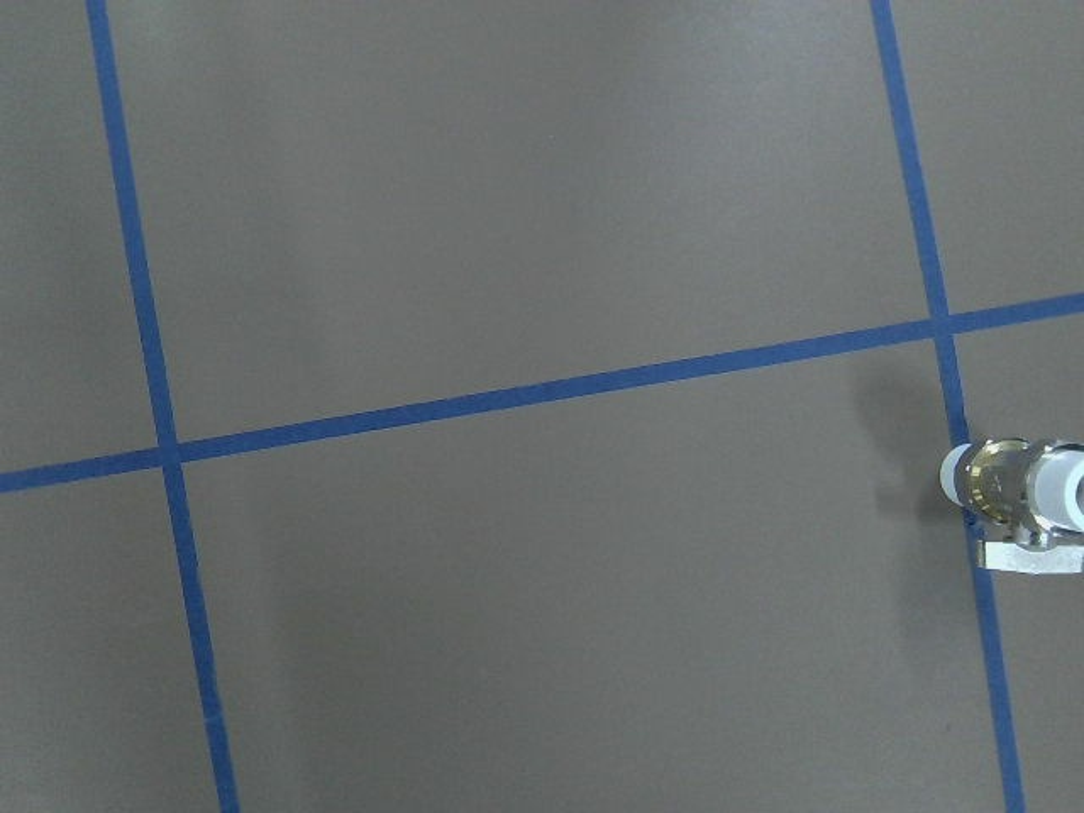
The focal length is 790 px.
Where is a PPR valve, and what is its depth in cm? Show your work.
Position in the image: (1022, 486)
Endpoints: (1012, 439), (1012, 569)
Size in pixels = 569 - 439 = 130 px
Actual size ≈ 5.9 cm
Distance from the camera = focal length * actual size / size in pixels = 790 * 5.9 / 130 = 35.9 cm
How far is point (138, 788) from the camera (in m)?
0.403
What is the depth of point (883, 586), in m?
0.401
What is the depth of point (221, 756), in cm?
40.2
